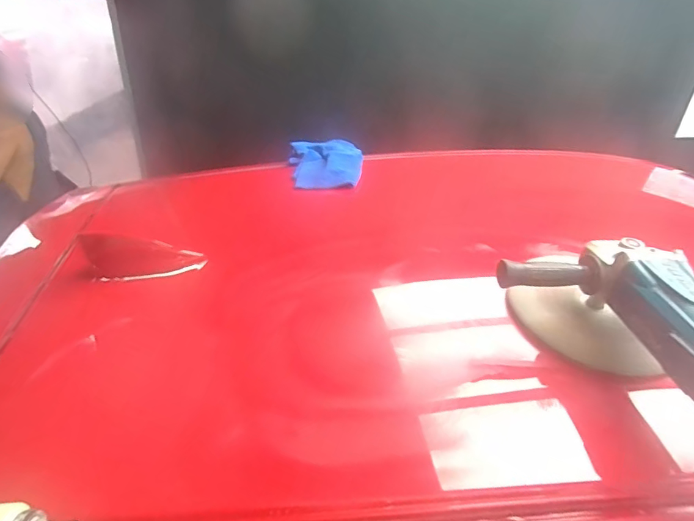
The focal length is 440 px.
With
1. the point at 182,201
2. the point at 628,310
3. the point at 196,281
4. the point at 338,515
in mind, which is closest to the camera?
the point at 338,515

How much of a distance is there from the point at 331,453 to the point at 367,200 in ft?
1.88

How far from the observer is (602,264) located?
0.56 metres

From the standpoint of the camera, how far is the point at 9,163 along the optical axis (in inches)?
81.41

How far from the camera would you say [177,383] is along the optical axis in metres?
0.56

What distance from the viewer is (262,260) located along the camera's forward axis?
0.74 m

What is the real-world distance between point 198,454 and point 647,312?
520 millimetres

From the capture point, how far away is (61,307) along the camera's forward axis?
2.177ft

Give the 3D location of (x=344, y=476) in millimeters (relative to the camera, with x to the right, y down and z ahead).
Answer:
(-3, 232, 485)

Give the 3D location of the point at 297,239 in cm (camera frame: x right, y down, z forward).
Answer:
(-8.9, -3.9, 80.1)

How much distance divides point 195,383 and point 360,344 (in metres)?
0.22

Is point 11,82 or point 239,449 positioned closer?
point 239,449

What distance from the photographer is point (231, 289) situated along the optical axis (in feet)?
2.26

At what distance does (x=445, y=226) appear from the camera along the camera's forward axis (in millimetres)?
922

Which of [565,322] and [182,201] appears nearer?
[565,322]

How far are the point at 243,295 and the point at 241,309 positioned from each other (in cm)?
3.0

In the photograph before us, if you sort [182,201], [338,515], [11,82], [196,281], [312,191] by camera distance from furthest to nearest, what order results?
[11,82] > [312,191] > [182,201] > [196,281] > [338,515]

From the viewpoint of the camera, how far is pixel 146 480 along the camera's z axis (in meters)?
0.47

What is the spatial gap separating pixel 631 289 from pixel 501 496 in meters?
0.28

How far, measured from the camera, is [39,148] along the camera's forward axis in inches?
82.75

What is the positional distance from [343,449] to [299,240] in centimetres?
39.2

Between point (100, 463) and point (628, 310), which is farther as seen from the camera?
point (628, 310)

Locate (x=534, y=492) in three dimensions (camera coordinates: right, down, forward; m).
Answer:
(0.206, 0.255, 0.496)
